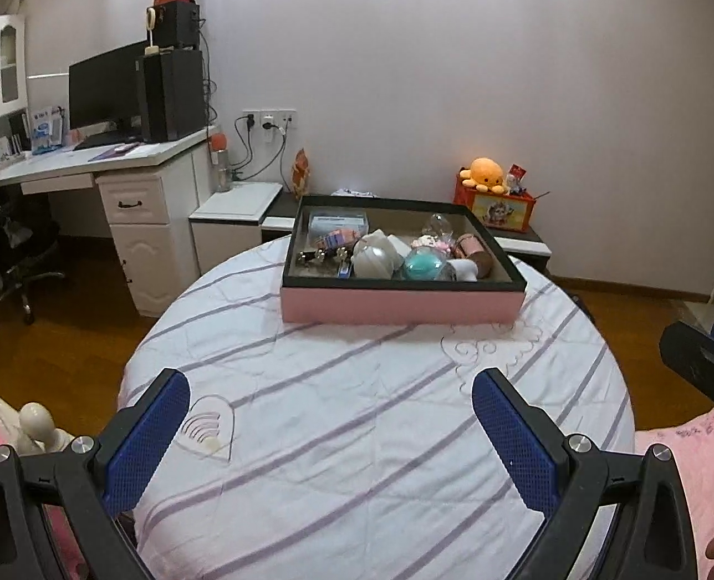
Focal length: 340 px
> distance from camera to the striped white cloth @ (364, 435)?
26.4cm
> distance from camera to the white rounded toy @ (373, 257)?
36.8cm
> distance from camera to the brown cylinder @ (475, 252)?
44.5cm
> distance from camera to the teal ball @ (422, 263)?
43.1cm
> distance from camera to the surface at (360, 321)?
37.3cm
